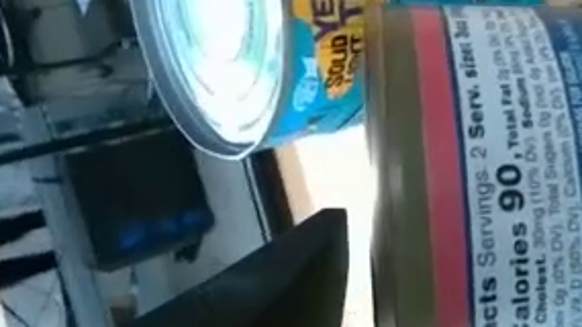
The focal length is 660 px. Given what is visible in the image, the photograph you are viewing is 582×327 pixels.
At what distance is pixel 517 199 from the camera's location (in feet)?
0.277

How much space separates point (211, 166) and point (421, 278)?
3044mm

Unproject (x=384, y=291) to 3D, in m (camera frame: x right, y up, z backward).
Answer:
(0.013, -0.017, -0.088)

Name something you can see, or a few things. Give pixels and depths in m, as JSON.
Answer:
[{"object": "blue-red labelled can", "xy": [519, 229], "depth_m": 0.084}]

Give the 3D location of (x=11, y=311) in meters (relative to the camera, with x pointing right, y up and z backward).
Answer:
(-1.243, -0.674, -3.418)

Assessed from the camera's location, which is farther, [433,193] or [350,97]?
[350,97]

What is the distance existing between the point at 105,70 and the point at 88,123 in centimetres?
31.8

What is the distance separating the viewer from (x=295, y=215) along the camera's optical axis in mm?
472

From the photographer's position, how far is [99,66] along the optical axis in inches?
149.20

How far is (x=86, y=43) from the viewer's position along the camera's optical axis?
12.509 ft

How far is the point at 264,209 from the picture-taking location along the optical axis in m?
0.477

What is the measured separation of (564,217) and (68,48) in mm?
4042

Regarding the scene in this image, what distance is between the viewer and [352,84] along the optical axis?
16.4 centimetres

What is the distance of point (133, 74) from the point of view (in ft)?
12.046

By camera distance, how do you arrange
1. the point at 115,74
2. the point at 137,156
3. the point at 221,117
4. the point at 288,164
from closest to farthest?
1. the point at 221,117
2. the point at 288,164
3. the point at 137,156
4. the point at 115,74

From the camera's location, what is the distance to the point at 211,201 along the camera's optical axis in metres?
3.217
